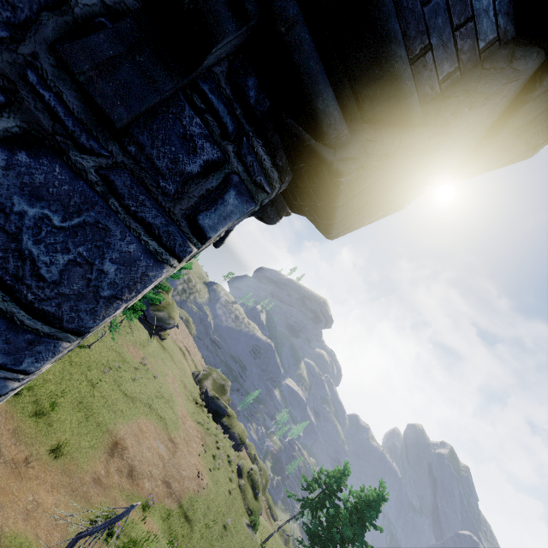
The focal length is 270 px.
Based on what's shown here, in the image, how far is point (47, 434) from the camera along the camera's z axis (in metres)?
15.1

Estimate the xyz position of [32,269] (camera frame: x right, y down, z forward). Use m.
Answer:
(-1.36, -0.03, 1.54)

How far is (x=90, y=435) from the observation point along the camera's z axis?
18125 millimetres

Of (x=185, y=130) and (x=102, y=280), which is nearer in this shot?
(x=185, y=130)

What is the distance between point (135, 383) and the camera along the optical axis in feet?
93.6

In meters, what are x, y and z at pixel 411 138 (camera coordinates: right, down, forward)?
(0.73, -0.73, 1.46)

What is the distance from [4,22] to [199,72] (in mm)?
828

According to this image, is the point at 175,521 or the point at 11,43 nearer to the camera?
the point at 11,43

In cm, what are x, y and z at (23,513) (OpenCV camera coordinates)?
(-1052, 1005, 1151)

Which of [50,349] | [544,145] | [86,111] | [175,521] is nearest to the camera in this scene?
[86,111]

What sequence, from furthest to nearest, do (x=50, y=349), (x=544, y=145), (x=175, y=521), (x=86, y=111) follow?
(x=175, y=521) > (x=544, y=145) > (x=50, y=349) > (x=86, y=111)

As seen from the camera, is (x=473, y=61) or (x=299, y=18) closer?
(x=299, y=18)

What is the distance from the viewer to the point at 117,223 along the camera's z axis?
5.28ft

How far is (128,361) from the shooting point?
3061 centimetres

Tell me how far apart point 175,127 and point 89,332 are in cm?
153

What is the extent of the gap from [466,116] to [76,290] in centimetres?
243

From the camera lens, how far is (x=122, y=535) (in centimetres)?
1524

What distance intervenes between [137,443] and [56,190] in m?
26.3

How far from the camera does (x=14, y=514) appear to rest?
440 inches

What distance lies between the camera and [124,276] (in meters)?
1.77

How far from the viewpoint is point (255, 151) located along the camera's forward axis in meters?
1.75

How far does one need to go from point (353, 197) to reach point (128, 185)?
1.34 meters

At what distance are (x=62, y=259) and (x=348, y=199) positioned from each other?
68.2 inches
